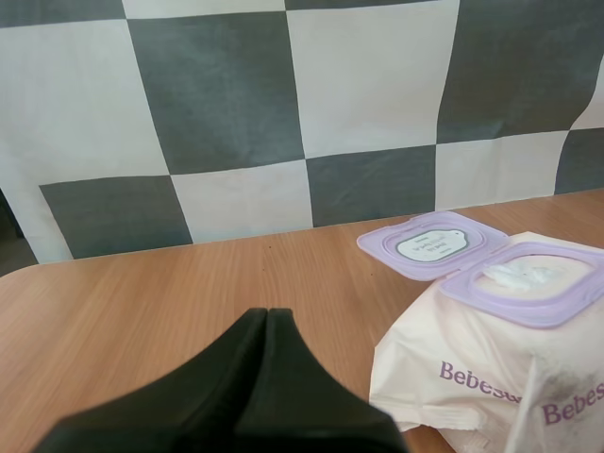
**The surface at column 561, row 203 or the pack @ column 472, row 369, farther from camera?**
The surface at column 561, row 203.

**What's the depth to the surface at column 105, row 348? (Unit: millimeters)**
314 mm.

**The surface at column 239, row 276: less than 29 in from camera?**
Yes.

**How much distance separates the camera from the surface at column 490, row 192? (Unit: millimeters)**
452 mm.

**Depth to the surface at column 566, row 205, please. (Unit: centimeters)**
43.6 cm.

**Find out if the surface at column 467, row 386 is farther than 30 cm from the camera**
No.

